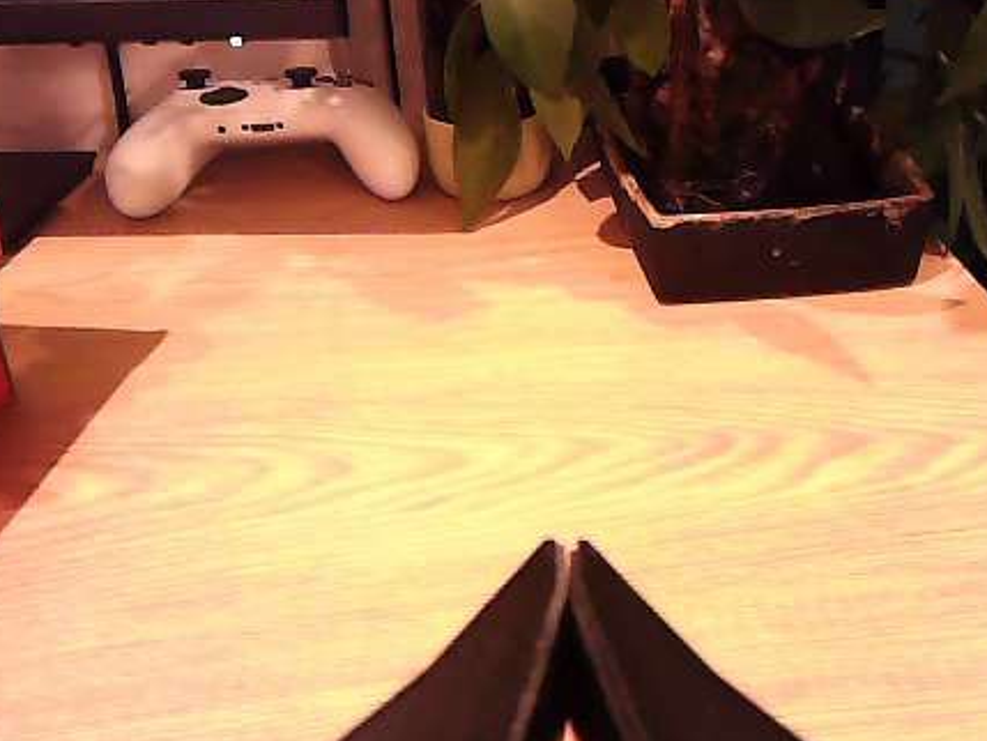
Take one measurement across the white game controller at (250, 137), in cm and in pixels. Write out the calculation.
Actual size ≈ 15.0 cm
Endpoints: (113, 147), (406, 126)
Size in pixels = √((406 - 113)² + (147 - 126)²) = 294 px
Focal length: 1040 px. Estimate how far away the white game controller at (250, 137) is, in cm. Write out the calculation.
Depth = focal length · actual size / size in pixels = 1040 · 15.0 / 294 = 53.1 cm
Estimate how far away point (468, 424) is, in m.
0.383
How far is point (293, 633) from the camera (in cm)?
30.0
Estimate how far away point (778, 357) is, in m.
0.416
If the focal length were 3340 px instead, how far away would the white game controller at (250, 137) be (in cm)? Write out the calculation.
Depth = focal length · actual size / size in pixels = 3340 · 15.0 / 294 = 170.4 cm
